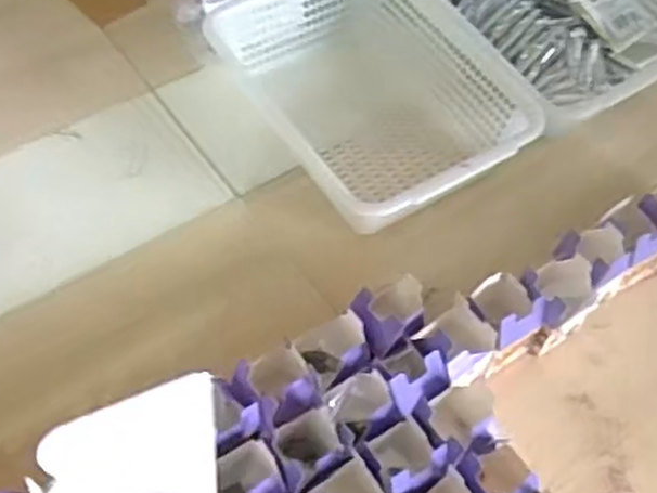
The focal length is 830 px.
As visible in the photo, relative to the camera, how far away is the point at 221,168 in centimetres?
98.4

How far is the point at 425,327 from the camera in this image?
80.6 cm

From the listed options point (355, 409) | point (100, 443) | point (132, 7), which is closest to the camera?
point (100, 443)

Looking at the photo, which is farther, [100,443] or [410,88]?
[410,88]

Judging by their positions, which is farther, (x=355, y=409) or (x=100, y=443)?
(x=355, y=409)

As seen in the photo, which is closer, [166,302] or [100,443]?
[100,443]

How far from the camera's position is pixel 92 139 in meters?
1.001

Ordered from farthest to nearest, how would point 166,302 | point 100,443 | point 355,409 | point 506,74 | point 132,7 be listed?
point 132,7
point 506,74
point 166,302
point 355,409
point 100,443

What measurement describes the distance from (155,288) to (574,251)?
16.98 inches

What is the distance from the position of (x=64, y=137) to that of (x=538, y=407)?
625 mm

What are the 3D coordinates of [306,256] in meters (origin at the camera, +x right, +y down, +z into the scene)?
(-0.025, 0.011, 0.920)

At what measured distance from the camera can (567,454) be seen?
818 mm

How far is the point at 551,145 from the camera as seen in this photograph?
1030 millimetres

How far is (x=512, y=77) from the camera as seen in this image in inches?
38.80

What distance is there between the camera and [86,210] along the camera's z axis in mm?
932

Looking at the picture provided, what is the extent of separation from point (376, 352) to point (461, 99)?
0.387 meters

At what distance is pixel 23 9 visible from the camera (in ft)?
3.715

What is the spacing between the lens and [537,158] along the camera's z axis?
3.345 ft

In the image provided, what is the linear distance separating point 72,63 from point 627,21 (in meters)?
0.711

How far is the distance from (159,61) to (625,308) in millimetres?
651

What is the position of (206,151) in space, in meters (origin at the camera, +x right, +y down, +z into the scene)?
(-0.146, -0.114, 0.996)

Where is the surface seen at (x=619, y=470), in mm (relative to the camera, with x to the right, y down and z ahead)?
(283, 218, 805)

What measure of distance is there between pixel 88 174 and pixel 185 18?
0.821 feet
